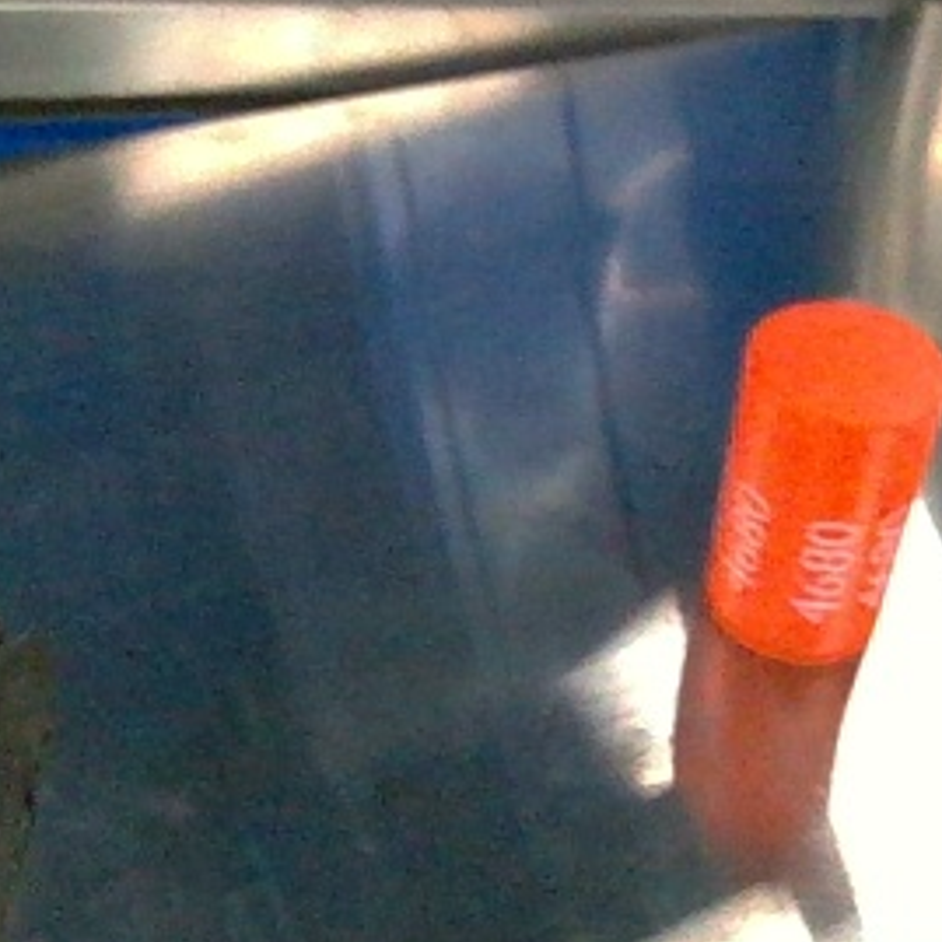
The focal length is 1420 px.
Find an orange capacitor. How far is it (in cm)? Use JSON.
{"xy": [849, 386], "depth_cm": 32.1}
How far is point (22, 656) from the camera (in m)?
0.097
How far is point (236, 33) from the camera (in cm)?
60.1
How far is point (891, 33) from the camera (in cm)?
70.6
